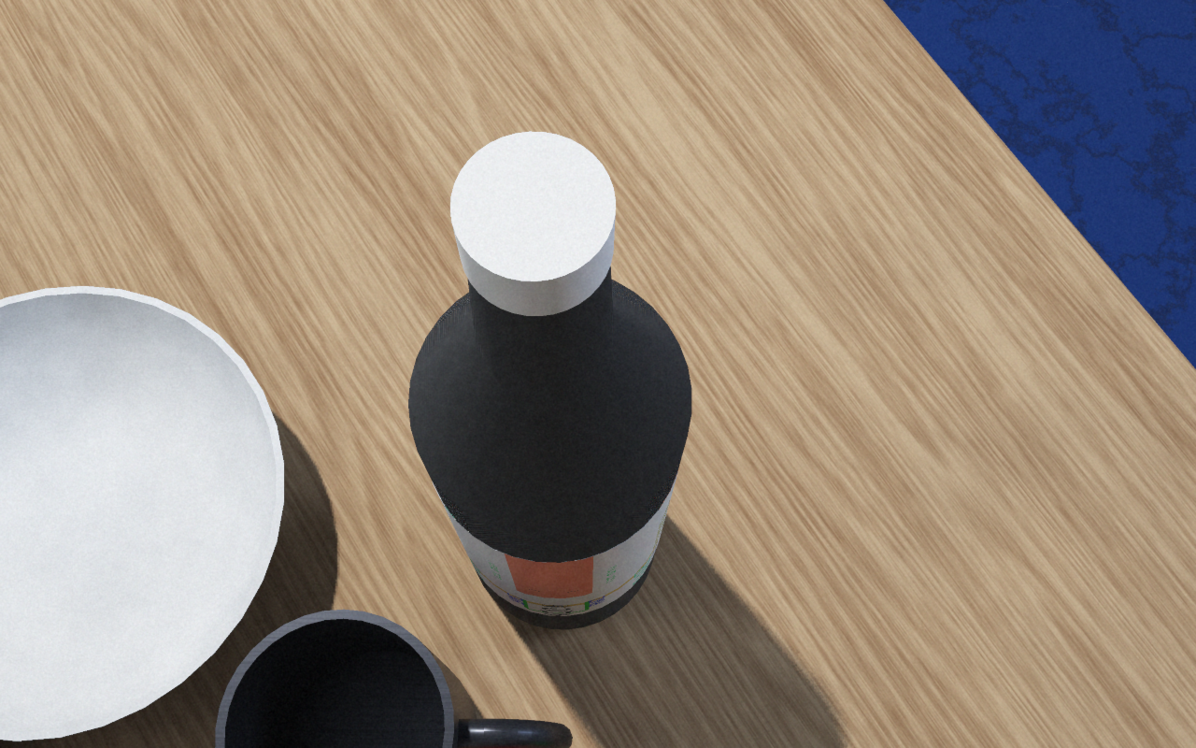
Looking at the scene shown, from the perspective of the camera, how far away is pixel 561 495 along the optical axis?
312 millimetres

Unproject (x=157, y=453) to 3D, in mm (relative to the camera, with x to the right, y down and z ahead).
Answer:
(-181, 33, 519)

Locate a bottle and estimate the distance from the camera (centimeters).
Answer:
(549,390), 28.0 centimeters

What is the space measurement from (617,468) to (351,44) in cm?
34.8

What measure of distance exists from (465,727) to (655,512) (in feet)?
0.346

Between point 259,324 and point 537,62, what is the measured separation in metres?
0.176

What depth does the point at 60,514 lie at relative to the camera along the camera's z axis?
1.675 ft

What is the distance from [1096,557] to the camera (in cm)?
51.2

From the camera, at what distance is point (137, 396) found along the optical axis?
521 millimetres

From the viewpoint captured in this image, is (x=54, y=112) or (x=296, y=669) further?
(x=54, y=112)

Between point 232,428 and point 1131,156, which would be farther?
point 1131,156

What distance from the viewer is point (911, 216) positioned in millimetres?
561

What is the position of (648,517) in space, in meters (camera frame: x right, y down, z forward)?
(0.014, 0.041, 0.358)

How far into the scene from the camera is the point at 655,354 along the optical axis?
0.315 m

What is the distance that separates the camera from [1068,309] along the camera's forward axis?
547 millimetres

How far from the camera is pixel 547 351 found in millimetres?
259

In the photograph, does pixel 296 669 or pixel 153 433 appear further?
pixel 153 433

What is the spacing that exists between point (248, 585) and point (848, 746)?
237 mm
